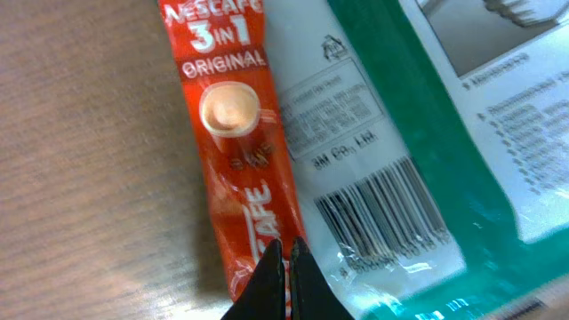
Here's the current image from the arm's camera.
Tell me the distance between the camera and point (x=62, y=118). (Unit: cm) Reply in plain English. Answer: The distance from the camera to point (x=62, y=118) comes out to 10.8 cm.
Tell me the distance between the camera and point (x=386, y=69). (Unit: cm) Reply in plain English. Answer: The distance from the camera to point (x=386, y=69) comes out to 9.4 cm.
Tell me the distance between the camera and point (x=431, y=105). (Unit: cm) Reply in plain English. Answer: The distance from the camera to point (x=431, y=105) comes out to 9.4 cm.
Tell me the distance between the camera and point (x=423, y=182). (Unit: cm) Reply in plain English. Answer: The distance from the camera to point (x=423, y=182) comes out to 9.4 cm.
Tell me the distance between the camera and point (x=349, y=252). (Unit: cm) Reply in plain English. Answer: The distance from the camera to point (x=349, y=252) comes out to 9.5 cm.
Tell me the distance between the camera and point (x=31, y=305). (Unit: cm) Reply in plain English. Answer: The distance from the camera to point (x=31, y=305) comes out to 10.7 cm.
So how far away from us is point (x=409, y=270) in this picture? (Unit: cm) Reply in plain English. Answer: The estimated depth of point (x=409, y=270) from the camera is 9.6 cm.
